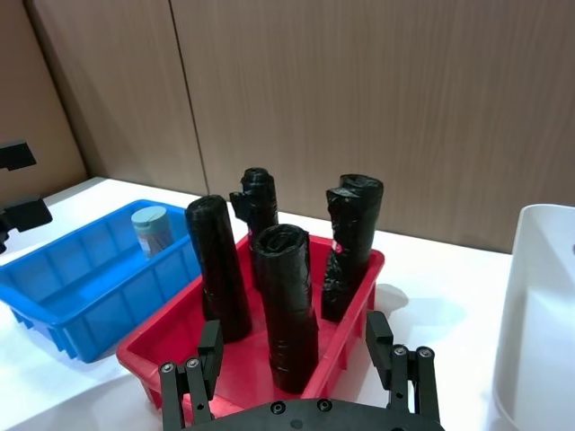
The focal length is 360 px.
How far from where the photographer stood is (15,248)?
2.069 feet

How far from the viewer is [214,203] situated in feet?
1.099

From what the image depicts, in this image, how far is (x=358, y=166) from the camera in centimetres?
55.7

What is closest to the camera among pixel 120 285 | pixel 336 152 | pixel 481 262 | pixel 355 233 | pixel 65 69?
pixel 355 233

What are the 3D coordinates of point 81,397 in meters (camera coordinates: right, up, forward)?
(-0.206, -0.182, 0.352)

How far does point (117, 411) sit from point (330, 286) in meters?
0.245

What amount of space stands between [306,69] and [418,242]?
0.315m

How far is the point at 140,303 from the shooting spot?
426mm

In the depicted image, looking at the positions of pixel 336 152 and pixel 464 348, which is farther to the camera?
pixel 336 152

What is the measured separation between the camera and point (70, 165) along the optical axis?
0.886 m

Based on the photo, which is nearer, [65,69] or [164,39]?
[164,39]

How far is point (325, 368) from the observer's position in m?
0.276

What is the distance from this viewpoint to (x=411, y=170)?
0.518m

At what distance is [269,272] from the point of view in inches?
10.47

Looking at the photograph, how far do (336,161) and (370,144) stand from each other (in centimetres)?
6.5

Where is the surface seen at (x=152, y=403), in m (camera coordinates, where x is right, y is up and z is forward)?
(-0.130, -0.182, 0.340)

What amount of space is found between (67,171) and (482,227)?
92.2cm

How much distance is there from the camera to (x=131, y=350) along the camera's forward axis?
1.026 feet

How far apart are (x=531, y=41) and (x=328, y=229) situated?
0.369 metres

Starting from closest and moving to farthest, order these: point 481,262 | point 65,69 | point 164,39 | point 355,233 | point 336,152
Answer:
point 355,233 < point 481,262 < point 336,152 < point 164,39 < point 65,69

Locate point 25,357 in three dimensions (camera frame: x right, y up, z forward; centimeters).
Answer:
(-29.9, -16.3, 40.3)

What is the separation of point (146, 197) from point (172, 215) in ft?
0.891

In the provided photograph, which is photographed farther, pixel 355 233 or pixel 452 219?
pixel 452 219
